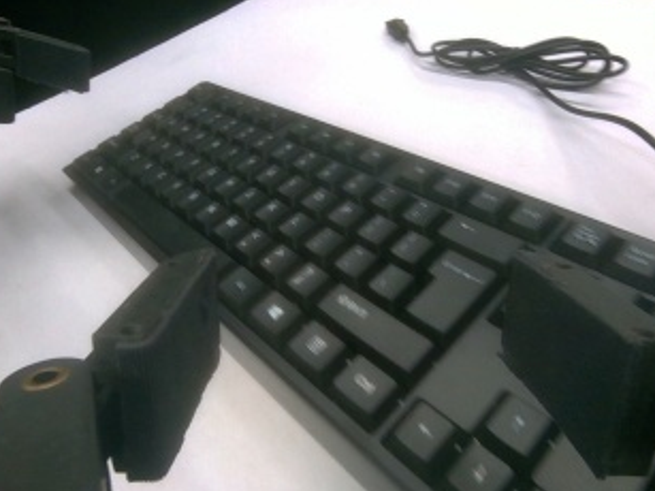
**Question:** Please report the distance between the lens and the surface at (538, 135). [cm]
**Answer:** 26.2 centimeters

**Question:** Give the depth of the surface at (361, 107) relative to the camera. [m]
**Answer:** 0.324 meters

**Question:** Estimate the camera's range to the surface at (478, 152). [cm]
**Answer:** 26.1 centimeters

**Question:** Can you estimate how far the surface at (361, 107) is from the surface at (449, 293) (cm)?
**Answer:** 19.2 centimeters

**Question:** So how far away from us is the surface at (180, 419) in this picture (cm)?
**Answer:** 7.3 centimeters

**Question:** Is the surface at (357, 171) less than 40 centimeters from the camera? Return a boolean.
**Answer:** true

